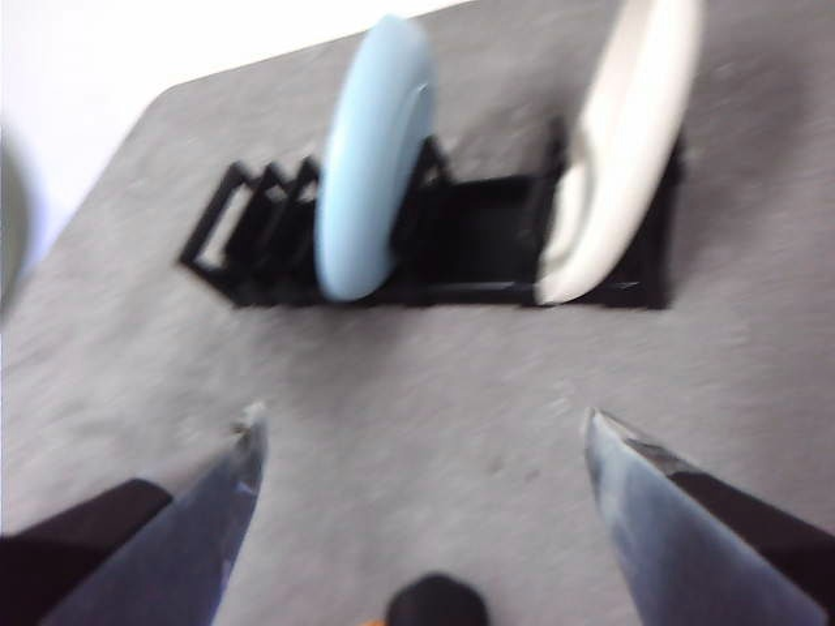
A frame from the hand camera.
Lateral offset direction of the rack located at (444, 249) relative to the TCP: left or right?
Should be right.
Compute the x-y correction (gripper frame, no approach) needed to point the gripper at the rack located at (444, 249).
Go 1.4 centimetres to the right and 5.4 centimetres down.
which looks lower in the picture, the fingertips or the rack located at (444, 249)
The fingertips are lower in the picture.
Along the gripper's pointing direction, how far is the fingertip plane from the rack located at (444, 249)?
Estimated 34.8 centimetres.
